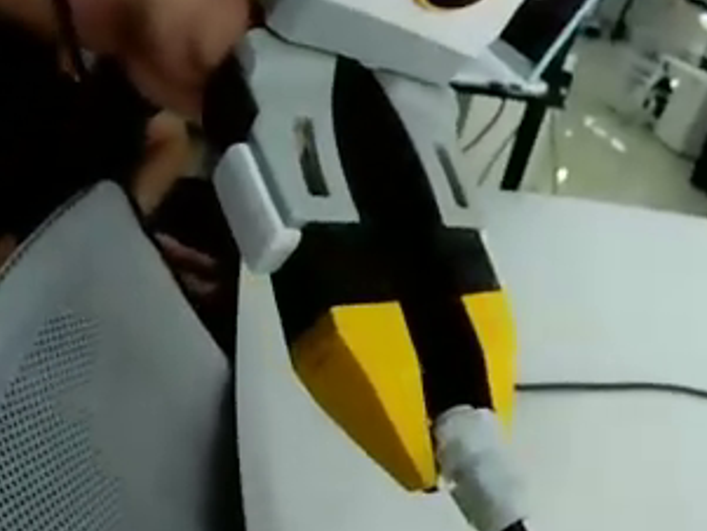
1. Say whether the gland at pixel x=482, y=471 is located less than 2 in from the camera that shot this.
no
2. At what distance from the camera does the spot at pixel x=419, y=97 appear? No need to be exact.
That's 6 in.
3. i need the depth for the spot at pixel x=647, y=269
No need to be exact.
Maybe 21 in.
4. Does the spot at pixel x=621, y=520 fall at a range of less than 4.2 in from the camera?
no
